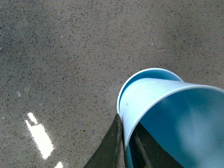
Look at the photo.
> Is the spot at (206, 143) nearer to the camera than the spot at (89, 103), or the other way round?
Closer: the spot at (206, 143)
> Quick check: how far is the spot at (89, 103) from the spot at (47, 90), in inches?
Looks like 2.6 inches.
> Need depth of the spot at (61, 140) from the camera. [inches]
Depth: 8.2 inches.
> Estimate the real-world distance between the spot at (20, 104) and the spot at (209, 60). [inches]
12.3 inches
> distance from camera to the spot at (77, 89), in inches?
Approximately 8.4 inches.
